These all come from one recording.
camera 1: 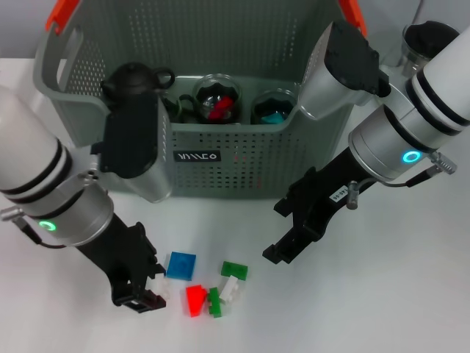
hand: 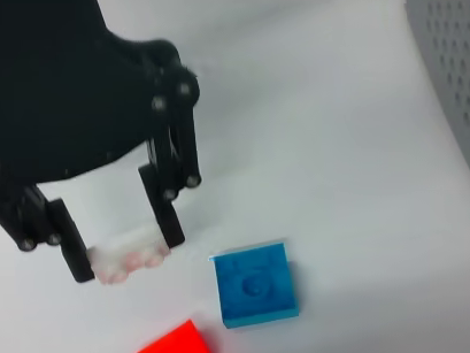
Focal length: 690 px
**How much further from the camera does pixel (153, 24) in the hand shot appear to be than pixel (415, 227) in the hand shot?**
92 millimeters

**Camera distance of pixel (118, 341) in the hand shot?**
304 millimeters

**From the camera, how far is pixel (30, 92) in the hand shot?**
199 millimeters

